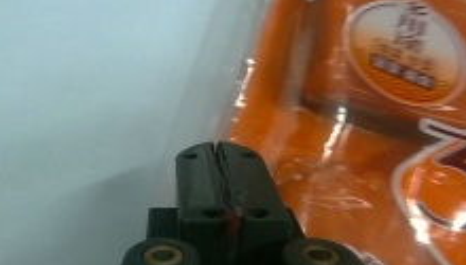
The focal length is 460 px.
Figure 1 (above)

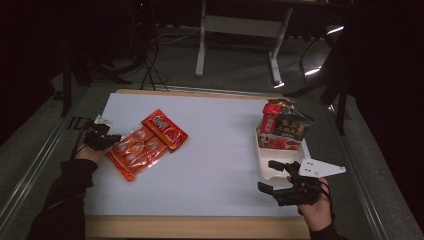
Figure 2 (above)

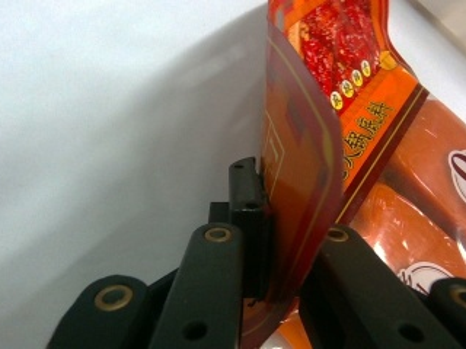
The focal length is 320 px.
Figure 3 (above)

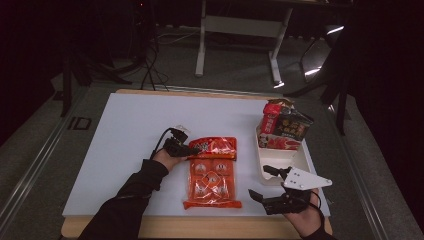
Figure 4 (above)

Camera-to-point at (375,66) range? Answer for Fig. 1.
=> The camera is 13.7 centimetres from the point at (375,66).
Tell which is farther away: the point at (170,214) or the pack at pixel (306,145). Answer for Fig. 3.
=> Farther: the point at (170,214)
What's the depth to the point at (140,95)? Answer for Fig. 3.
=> Looks like 12.1 centimetres.
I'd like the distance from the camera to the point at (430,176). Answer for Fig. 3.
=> 12.8 centimetres.
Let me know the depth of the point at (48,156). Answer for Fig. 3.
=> Approximately 10.0 centimetres.
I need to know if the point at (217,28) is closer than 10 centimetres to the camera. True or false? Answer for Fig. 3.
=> false
